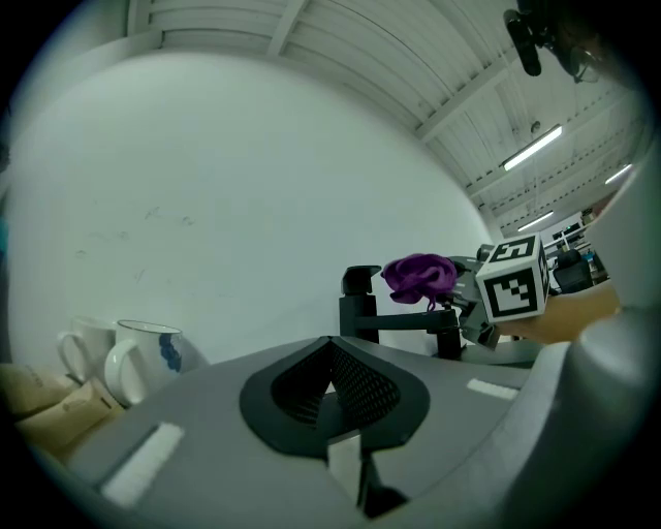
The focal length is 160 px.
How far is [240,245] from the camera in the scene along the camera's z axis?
8.76 inches

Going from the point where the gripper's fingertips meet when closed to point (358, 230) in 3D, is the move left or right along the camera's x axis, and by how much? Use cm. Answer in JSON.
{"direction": "right", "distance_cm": 5.7}

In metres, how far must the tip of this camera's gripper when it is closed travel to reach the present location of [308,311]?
0.142

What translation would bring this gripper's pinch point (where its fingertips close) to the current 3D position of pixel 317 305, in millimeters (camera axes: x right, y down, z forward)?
(-30, 18, 143)

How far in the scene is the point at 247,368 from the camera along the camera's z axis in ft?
0.201

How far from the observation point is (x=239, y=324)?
0.621 ft

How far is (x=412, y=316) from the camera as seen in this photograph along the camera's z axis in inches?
5.44

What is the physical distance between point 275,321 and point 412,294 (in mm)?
199

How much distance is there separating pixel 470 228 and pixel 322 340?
163.9 centimetres

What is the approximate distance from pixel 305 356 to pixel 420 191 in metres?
0.860

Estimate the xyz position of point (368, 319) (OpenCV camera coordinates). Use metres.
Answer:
(0.046, 0.070, 0.181)

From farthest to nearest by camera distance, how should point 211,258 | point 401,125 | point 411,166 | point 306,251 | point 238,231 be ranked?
point 401,125 > point 411,166 > point 306,251 > point 238,231 > point 211,258

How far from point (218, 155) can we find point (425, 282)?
0.436 metres

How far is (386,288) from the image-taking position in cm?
33.9

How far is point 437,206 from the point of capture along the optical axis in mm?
747

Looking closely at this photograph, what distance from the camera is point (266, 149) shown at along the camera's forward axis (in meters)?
0.306

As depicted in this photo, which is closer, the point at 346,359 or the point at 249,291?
the point at 346,359

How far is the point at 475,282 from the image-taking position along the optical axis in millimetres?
165

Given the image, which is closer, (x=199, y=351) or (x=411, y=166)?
(x=199, y=351)

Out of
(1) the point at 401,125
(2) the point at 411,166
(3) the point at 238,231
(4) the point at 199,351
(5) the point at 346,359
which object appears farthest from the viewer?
(1) the point at 401,125

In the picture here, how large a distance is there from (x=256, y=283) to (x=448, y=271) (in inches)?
10.74

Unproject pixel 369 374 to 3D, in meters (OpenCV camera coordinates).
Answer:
(0.019, 0.056, 0.067)

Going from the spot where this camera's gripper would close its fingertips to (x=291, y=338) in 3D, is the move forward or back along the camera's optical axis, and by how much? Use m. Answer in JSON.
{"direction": "forward", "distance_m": 0.107}

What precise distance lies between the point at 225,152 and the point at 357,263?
1.224 feet

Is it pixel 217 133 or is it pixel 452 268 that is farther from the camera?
pixel 217 133

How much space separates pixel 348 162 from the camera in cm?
44.0

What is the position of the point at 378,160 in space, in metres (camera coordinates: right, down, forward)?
(0.196, -0.418, 0.560)
